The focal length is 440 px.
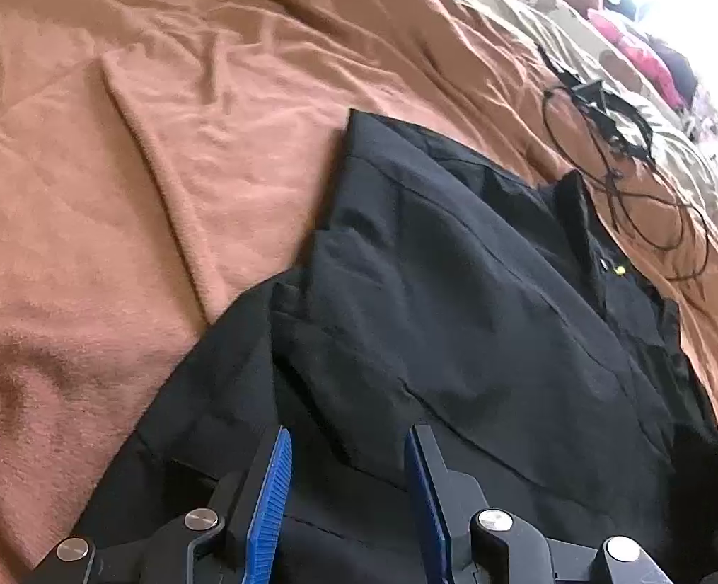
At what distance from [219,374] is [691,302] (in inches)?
28.40

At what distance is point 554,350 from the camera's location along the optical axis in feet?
0.871

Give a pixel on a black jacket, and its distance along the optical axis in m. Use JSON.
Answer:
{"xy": [482, 313], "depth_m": 0.242}

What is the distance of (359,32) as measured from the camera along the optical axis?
401mm

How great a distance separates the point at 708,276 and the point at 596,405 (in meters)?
0.529

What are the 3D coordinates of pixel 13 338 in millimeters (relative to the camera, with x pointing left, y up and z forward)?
(125, -14, 121)

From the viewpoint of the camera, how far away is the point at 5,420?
10.3 centimetres

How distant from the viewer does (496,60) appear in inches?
19.34

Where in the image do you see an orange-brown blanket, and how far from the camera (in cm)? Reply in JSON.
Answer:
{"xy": [21, 151], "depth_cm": 16.5}

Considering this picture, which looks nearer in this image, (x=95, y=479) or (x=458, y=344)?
(x=95, y=479)

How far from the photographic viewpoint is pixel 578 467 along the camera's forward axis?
0.219 metres

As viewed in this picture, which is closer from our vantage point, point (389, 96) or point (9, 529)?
point (9, 529)

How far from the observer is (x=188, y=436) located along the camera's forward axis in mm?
125

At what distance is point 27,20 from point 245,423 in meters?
0.350

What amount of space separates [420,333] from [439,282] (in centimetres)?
4.2

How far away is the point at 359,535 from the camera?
0.453 feet

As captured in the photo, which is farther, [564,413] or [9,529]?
[564,413]

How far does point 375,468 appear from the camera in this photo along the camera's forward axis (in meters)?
0.157

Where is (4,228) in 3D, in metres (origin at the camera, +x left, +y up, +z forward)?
(0.153, 0.031, 0.142)
